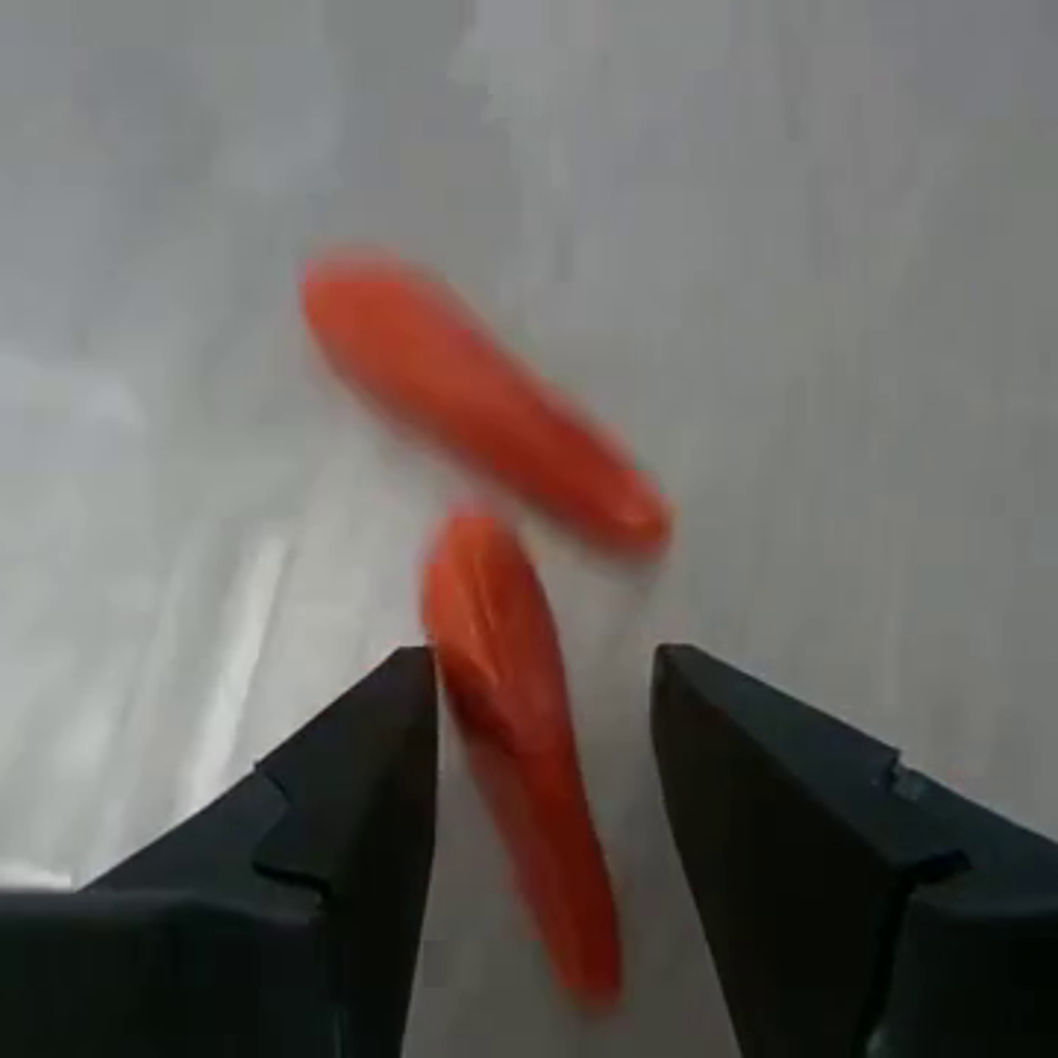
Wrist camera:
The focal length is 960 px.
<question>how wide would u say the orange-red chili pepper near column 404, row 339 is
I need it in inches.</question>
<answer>around 0.6 inches</answer>
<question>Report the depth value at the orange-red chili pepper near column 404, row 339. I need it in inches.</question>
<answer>around 5.2 inches</answer>
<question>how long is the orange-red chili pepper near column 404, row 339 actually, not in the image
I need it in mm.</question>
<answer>around 65 millimetres</answer>
